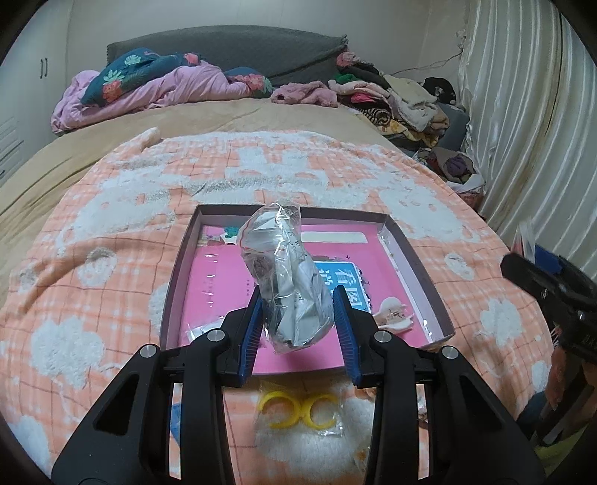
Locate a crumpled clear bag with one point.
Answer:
(287, 261)

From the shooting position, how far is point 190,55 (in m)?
1.146

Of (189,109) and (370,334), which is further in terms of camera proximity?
(189,109)

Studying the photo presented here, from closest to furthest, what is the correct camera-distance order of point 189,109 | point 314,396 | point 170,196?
1. point 314,396
2. point 170,196
3. point 189,109

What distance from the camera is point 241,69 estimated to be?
1150 millimetres

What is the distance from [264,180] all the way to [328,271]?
0.249 m

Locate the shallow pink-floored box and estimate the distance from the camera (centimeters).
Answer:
(418, 261), 29.1 centimeters

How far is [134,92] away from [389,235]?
145.8 centimetres

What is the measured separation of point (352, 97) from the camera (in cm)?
140.4

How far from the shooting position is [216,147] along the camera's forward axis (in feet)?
1.819

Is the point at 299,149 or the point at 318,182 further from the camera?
the point at 299,149

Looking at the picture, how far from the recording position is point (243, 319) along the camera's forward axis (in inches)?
3.51

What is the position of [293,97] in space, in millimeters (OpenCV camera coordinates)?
(-25, -829, 1187)

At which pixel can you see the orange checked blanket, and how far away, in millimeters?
[112, 261], 239 millimeters

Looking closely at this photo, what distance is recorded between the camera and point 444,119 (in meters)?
1.377

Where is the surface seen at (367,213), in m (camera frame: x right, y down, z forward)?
(0.112, -0.038, 0.359)

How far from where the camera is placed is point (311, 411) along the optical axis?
0.530 feet

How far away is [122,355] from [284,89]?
147.7cm

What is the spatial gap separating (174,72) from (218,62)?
2.019 ft

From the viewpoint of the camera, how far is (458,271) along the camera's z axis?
1.089 ft

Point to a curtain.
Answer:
(541,131)
